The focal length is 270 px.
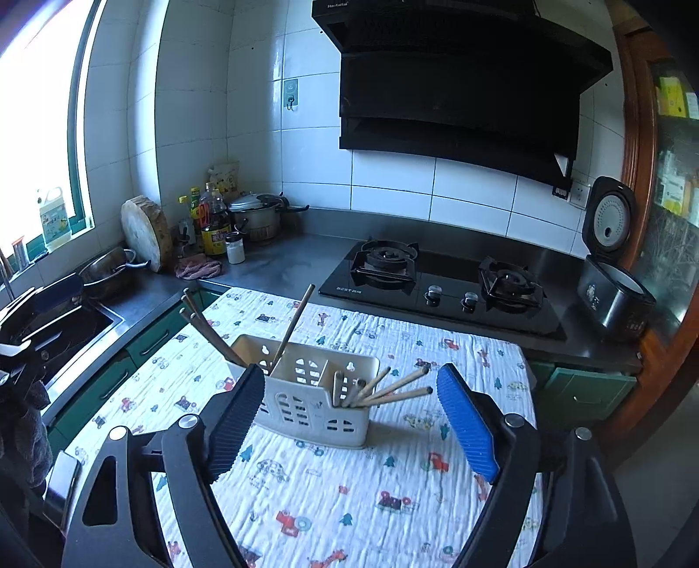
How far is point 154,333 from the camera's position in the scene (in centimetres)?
67.9

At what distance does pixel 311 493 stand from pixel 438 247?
3.194 ft

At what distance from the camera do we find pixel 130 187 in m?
0.853

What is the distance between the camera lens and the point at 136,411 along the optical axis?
1.173 feet

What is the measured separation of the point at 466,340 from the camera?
572 mm

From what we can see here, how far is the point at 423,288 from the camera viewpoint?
31.52 inches

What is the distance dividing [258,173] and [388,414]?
3.853ft

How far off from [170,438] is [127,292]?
1.000 meters

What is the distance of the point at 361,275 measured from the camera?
2.780 ft

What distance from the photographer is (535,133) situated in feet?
2.068

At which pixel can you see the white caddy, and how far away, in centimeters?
(315, 406), 30.8 centimeters

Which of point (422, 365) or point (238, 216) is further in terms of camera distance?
point (238, 216)

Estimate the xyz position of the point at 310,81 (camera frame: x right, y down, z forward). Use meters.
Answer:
(-0.156, -0.896, 0.846)

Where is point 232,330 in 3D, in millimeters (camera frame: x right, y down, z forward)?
(-272, 76, 587)

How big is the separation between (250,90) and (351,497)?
1458mm

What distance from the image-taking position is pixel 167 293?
74.2cm

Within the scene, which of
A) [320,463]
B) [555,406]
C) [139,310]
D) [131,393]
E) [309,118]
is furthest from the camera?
[309,118]

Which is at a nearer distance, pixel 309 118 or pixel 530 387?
pixel 530 387
